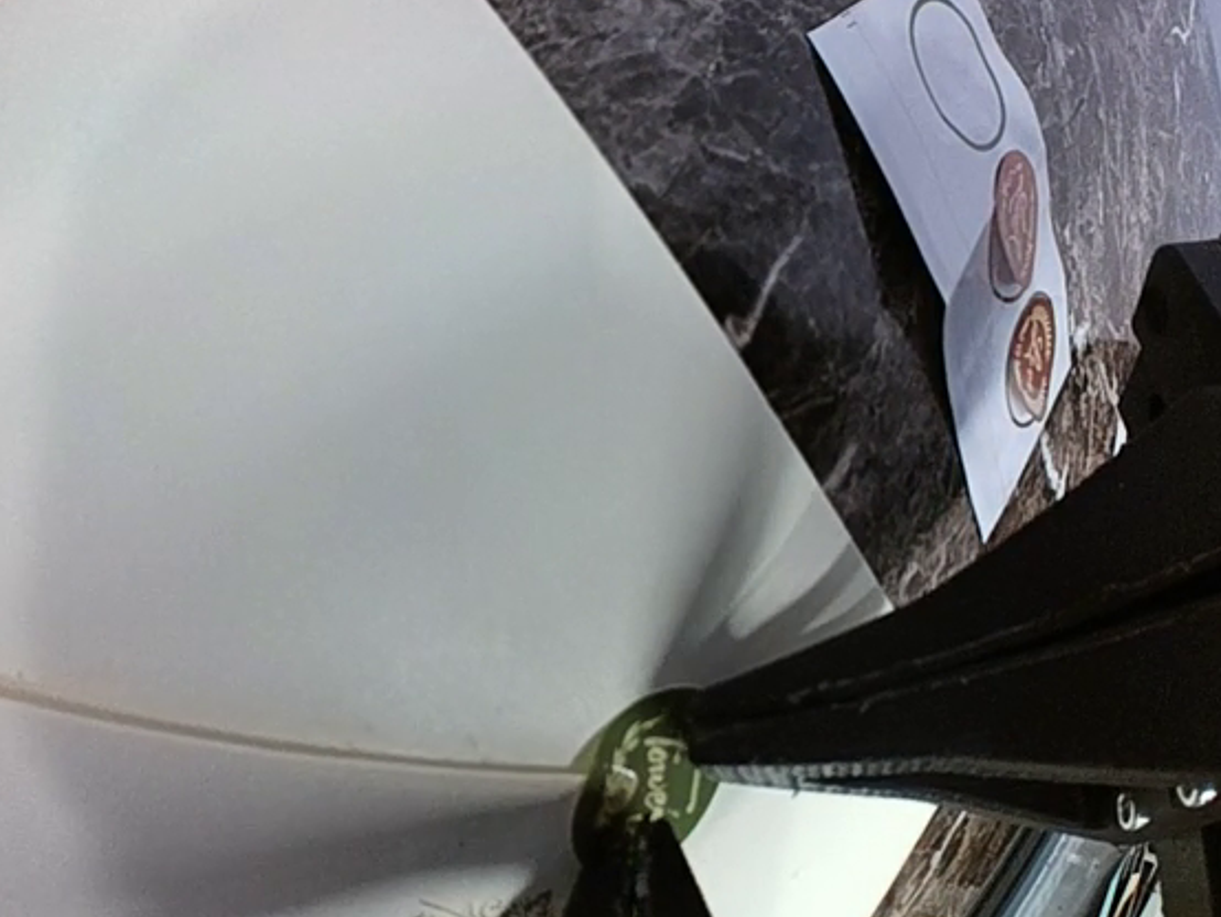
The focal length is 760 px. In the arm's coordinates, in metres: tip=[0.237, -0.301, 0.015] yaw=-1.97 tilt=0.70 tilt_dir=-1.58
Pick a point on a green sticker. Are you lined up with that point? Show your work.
Green sticker: at (642, 777)
Spot straight below the gripper: (613, 835)
Error right in the picture ≈ 0.004 m
Error up in the picture ≈ 0.009 m
Picture right, in the arm's axes = (cos(yaw), sin(yaw)) = (cos(-1.97), sin(-1.97)) = (-0.389, -0.921)
Picture up, in the arm's axes = (-sin(yaw), cos(yaw)) = (0.921, -0.389)
Move = error right * picture right + error up * picture up = 0.004 * (-0.389, -0.921) + 0.009 * (0.921, -0.389) = (0.007, -0.007) m
New position = tip + move = (0.237, -0.301) + (0.007, -0.007) = (0.244, -0.308) m
Length of the move = sqrt(0.007^2 + (-0.007)^2) = 0.010 m
Lined up (within 0.02 m)? 0.010 < 0.02, so yes
